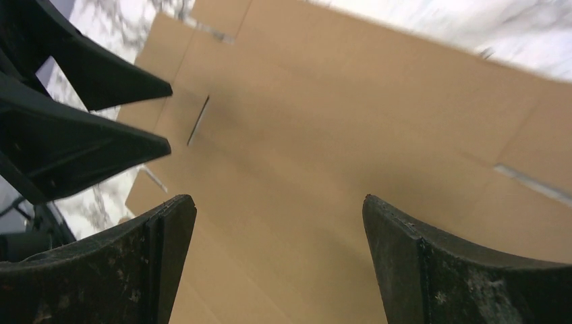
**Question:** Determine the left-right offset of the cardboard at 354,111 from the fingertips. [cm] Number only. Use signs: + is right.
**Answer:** +5.8

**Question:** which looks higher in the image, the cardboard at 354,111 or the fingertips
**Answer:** the cardboard at 354,111

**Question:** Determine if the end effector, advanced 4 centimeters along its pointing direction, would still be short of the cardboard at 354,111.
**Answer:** yes

